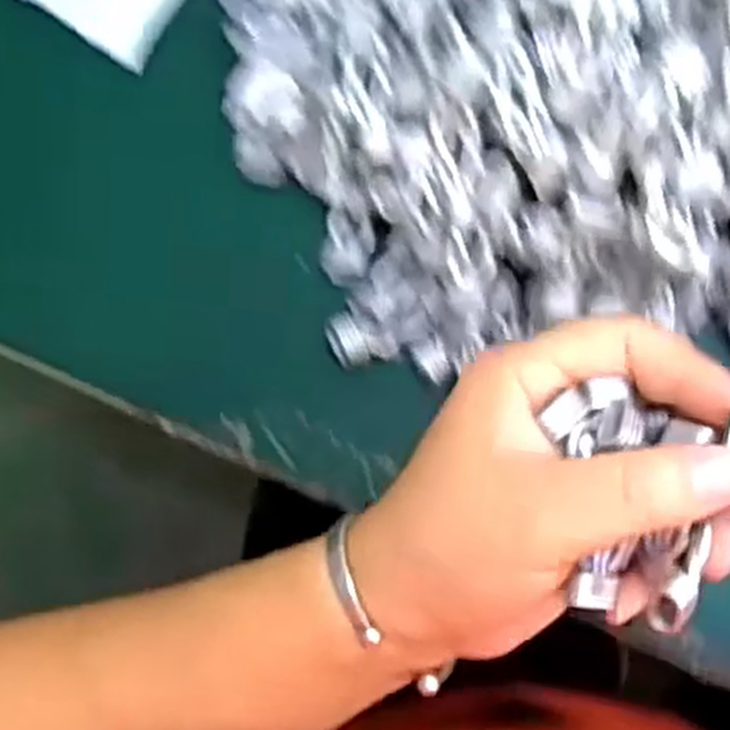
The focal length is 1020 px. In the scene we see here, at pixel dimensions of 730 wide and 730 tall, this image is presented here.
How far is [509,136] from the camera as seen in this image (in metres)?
0.309

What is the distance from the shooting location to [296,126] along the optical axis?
0.363 m

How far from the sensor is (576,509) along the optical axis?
24.3 cm

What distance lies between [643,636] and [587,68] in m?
0.188

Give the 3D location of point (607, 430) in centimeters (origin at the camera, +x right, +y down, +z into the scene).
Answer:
(6.4, 1.8, 26.5)

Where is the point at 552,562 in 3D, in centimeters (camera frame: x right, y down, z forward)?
(4.7, 4.9, 24.7)

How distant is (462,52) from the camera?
0.999 feet

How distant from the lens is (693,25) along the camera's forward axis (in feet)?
0.917

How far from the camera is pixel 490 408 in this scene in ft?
0.878

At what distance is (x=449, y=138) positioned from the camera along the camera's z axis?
0.321 m

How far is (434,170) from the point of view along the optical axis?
0.327 m

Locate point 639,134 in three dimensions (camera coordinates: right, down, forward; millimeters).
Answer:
(76, -61, 283)

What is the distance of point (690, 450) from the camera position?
0.798ft
